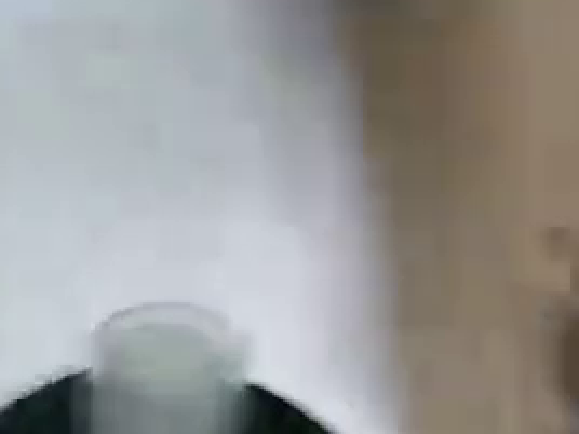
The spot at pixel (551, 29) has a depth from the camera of 24.0cm.
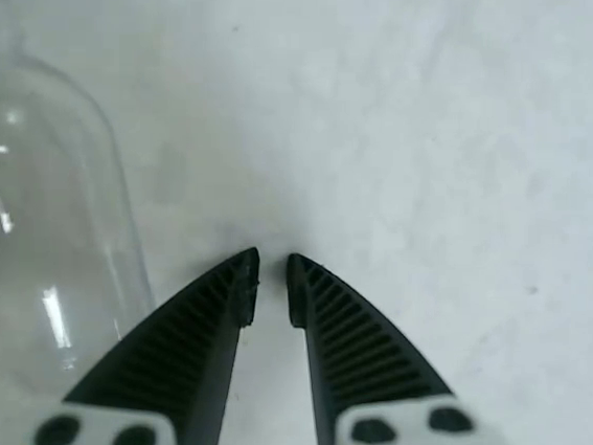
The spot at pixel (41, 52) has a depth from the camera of 11.9cm.
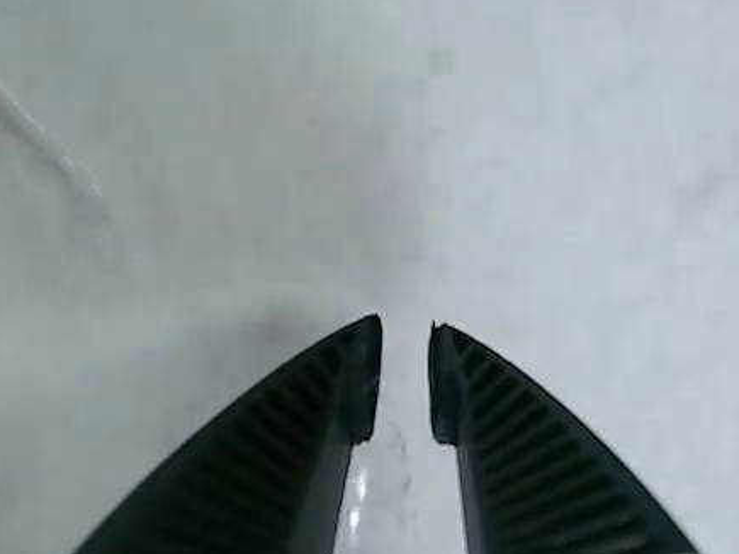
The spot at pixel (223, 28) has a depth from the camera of 14.8cm.
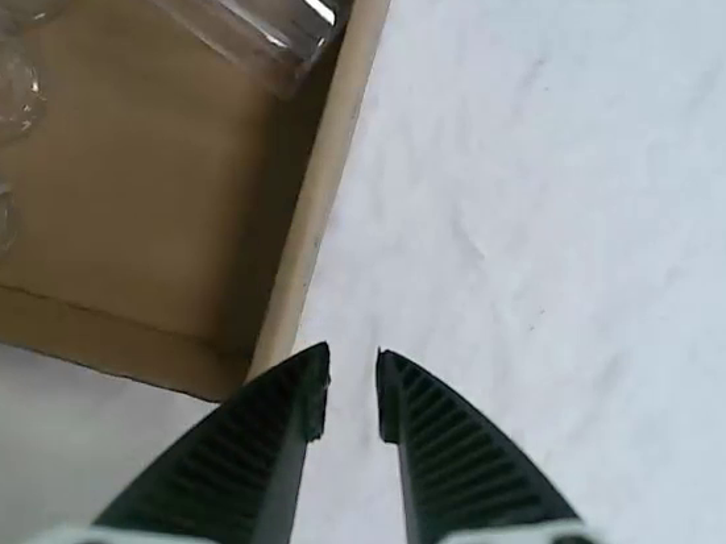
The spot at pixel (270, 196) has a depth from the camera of 21.6cm.
